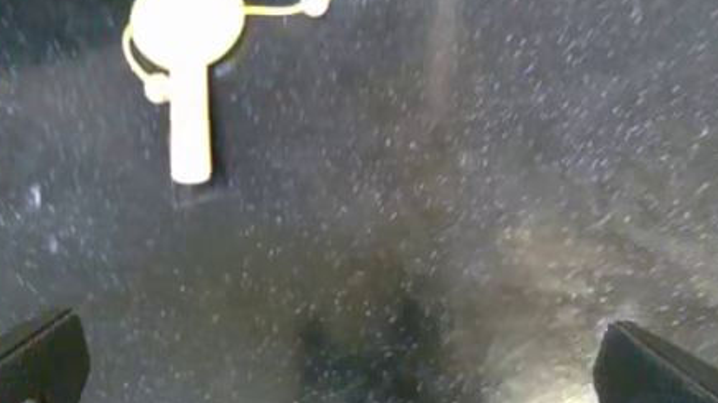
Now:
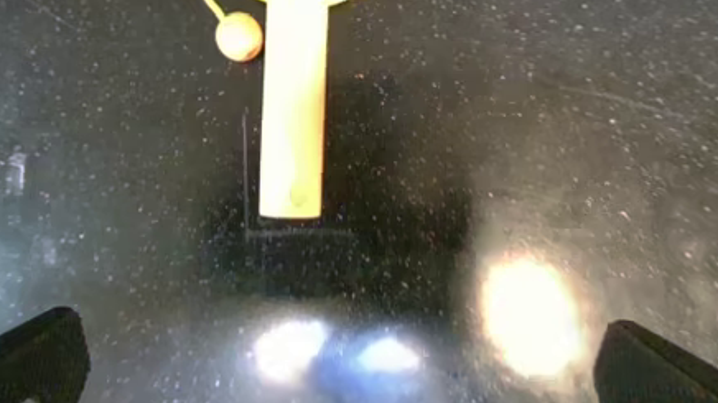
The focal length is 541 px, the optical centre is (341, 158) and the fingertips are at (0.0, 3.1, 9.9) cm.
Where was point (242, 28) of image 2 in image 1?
[158, 83]
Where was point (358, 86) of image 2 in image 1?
[232, 107]
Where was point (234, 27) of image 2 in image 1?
[153, 83]
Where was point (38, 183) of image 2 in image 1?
[47, 201]
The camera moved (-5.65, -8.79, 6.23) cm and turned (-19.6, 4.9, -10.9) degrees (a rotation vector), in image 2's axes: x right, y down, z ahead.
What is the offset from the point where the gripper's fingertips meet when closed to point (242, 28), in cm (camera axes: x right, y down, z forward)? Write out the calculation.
Match in image 1: (158, 83)
Lens distortion: small
With the camera's turn undone = (158, 83) rotated by (19.6, -4.9, 10.9) degrees = (117, -176)
Parallax in y = -176 − 28 = -204 px
Pixels from centre = -176 − 158 = -334 px
Depth = (focal length × move down − pixels from centre × move ahead) / parallax = (541 × (-8.79) − (-334) × 6.23) / (-204) = (-4755.39 − (-2080.82)) / (-204) = -2674.57 / (-204) = 13.1 cm
Right of the camera = (x − centre x) × depth / focal length = (242 − 341) × 13.1 / 541 = -2.4 cm
Down from the camera = (y − centre y) × depth / focal length = (28 − 158) × 13.1 / 541 = -3.1 cm
From the fingertips = (right, down, depth) − fingertips = (-2.4, -3.1, 13.1) − (0.0, 3.1, 9.9) = (-2.4, -6.2, 3.2) cm
If I closed now, would that point be between the fingertips? no
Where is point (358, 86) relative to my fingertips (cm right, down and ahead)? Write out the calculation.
Match in image 1: (232, 107)
Lens distortion: small
With the camera's turn undone = (232, 107) rotated by (19.6, -4.9, 10.9) degrees = (201, -125)
Parallax in y = -125 − 86 = -211 px
Pixels from centre = -125 − 158 = -283 px
Depth = (focal length × move down − pixels from centre × move ahead) / parallax = (541 × (-8.79) − (-283) × 6.23) / (-211) = (-4755.39 − (-1763.09)) / (-211) = -2992.3 / (-211) = 14.2 cm
Right of the camera = (x − centre x) × depth / focal length = (358 − 341) × 14.2 / 541 = 0.4 cm
Down from the camera = (y − centre y) × depth / focal length = (86 − 158) × 14.2 / 541 = -1.9 cm
From the fingertips = (right, down, depth) − fingertips = (0.4, -1.9, 14.2) − (0.0, 3.1, 9.9) = (0.4, -5.0, 4.3) cm
If I closed now, would that point be between the fingertips? no
